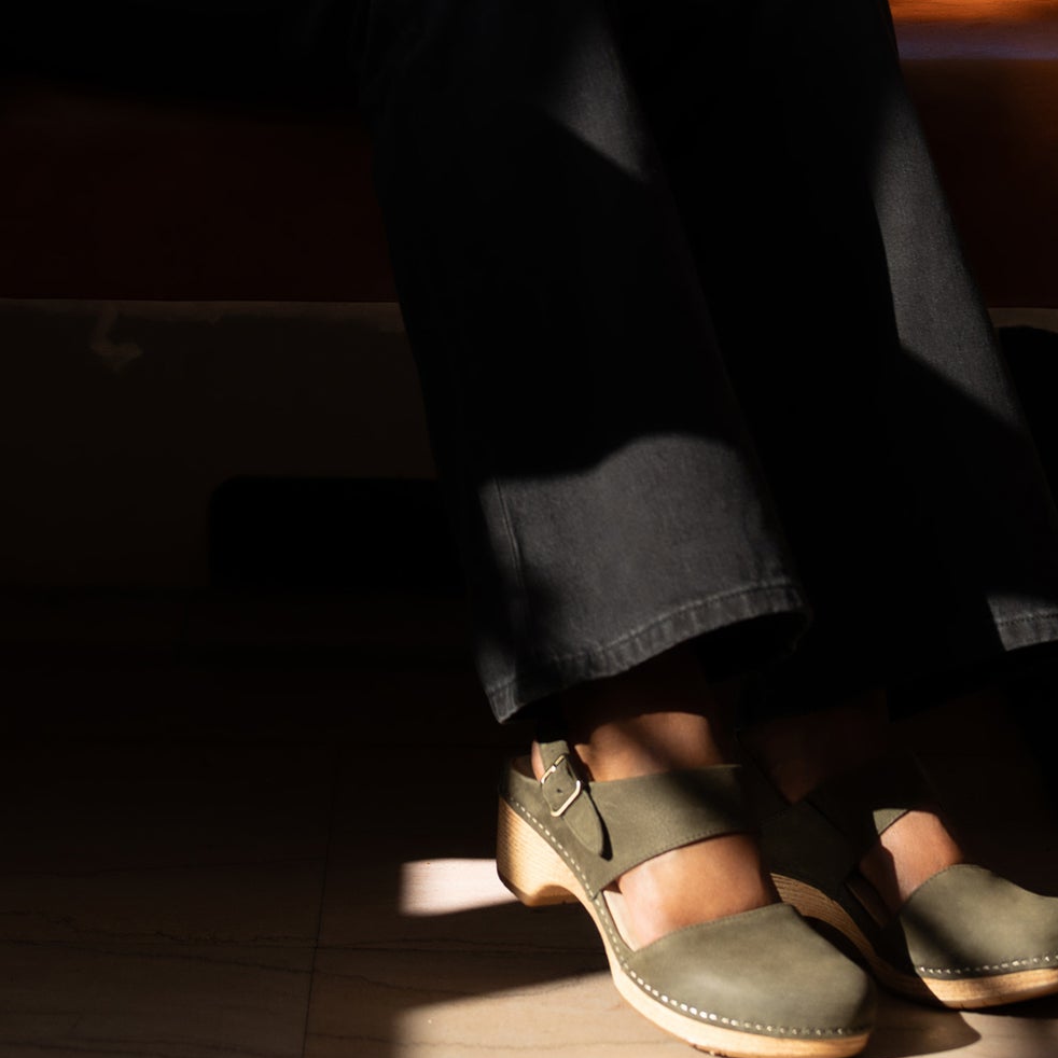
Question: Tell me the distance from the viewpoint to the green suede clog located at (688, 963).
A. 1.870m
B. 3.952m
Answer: A.

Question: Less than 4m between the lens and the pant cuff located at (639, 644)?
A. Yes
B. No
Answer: A.

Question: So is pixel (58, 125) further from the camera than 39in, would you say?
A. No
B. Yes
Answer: B.

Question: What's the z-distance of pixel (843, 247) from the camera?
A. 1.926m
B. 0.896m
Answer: A.

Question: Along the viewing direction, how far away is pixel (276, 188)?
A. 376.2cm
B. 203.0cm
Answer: B.

